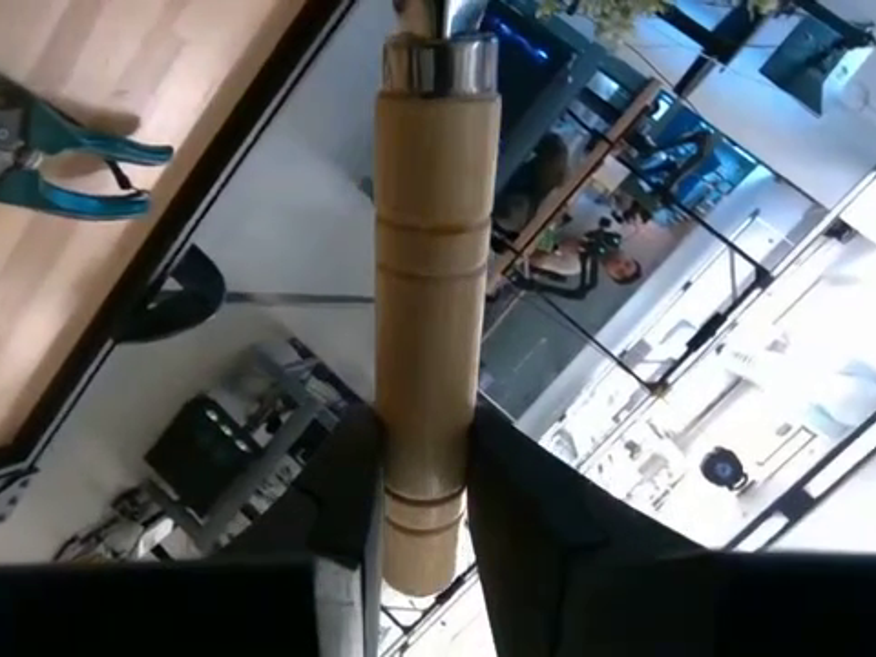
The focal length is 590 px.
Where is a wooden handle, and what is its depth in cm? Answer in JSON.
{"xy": [433, 130], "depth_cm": 7.4}
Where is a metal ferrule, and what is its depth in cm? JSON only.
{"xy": [433, 66], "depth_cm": 7.1}
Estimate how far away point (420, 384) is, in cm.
9.1
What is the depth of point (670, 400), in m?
3.476
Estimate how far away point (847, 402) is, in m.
3.015
